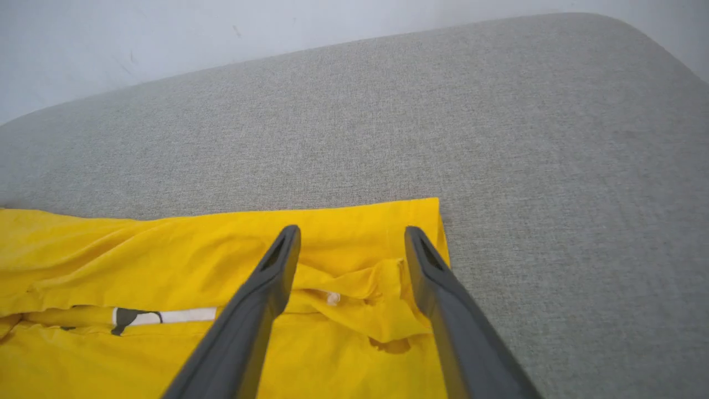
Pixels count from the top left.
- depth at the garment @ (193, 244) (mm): 173
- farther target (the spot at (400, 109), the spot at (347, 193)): spot at (400, 109)
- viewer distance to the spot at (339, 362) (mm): 141
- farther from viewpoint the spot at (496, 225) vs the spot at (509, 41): spot at (509, 41)
